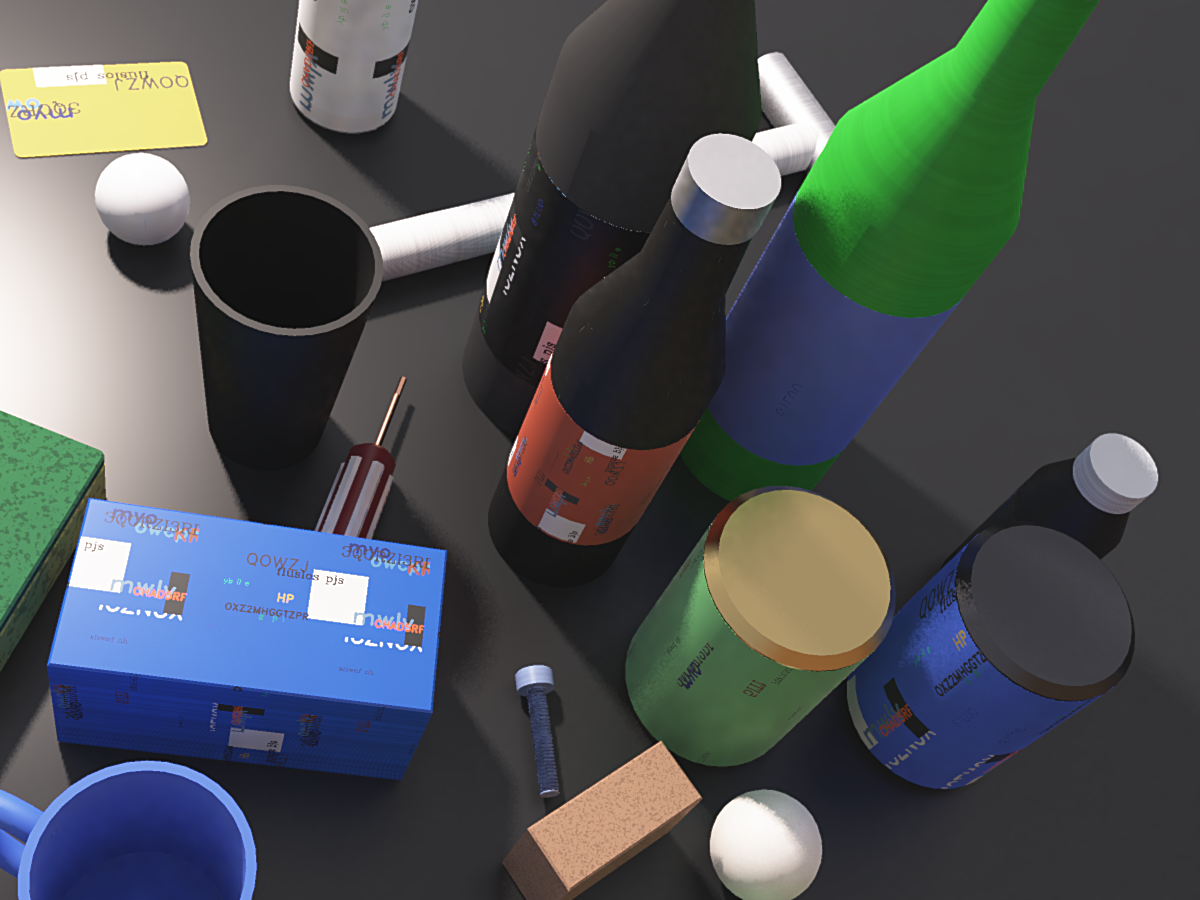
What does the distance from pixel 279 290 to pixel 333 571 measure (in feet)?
0.441

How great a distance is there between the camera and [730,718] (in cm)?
54.0

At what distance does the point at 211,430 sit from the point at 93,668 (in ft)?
0.500

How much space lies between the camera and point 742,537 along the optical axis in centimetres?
51.5

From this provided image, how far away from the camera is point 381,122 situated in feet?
2.330

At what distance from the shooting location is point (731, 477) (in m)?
0.643

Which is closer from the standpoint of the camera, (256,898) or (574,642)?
(256,898)

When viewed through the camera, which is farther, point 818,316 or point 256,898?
point 818,316

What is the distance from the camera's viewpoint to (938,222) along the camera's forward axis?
1.636 feet

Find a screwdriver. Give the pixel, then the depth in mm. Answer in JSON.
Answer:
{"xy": [361, 485], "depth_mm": 586}

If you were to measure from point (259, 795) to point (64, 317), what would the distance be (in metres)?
0.227

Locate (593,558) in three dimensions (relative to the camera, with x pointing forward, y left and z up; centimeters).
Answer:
(59.1, 0.3, -4.5)

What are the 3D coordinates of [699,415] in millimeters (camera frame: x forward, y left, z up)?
(516, -36, 12)

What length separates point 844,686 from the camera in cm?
62.2

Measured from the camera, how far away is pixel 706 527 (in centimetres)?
64.6

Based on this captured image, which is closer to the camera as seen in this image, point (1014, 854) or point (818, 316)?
point (818, 316)

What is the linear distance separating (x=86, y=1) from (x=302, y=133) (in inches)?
5.02

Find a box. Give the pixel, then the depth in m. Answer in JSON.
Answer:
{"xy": [246, 642], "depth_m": 0.485}

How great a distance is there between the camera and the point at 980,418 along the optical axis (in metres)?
0.724
